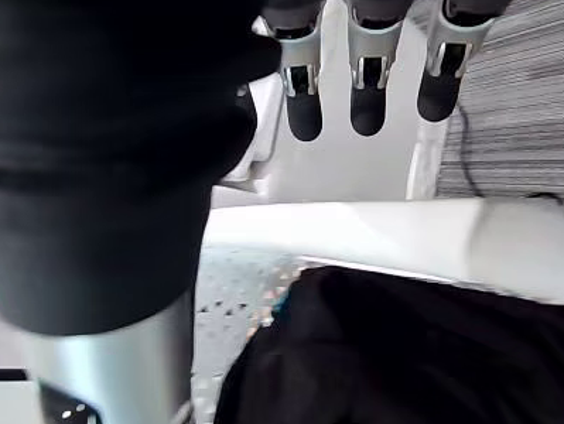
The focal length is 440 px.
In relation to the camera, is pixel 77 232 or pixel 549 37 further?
pixel 549 37

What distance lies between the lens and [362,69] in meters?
0.164

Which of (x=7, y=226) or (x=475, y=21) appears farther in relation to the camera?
(x=475, y=21)

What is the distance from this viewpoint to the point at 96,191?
0.055 metres

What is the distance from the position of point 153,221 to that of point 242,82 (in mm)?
23

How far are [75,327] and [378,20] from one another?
126 mm

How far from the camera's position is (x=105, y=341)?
0.231 ft

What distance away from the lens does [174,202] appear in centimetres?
6.2

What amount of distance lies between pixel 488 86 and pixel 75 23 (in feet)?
2.938

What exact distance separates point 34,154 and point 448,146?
922 mm

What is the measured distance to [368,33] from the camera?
0.150m

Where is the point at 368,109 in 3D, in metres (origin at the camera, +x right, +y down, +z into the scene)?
(0.035, -0.041, 0.177)

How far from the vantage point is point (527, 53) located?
745 millimetres

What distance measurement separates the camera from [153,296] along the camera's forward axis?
0.070 m

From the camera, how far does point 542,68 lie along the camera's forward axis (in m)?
0.718

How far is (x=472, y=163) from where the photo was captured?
2.711ft

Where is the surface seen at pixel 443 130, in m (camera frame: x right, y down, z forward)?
(0.329, -0.166, 0.896)

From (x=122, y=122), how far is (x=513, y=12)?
3.018 ft

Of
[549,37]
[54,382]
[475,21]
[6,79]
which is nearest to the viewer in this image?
[6,79]

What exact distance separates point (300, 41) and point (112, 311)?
11.1cm

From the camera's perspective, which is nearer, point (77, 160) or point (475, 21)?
point (77, 160)

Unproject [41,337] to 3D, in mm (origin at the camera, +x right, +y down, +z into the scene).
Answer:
(-36, 19, 70)

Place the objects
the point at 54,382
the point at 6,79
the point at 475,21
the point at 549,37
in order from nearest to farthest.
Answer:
the point at 6,79, the point at 54,382, the point at 475,21, the point at 549,37
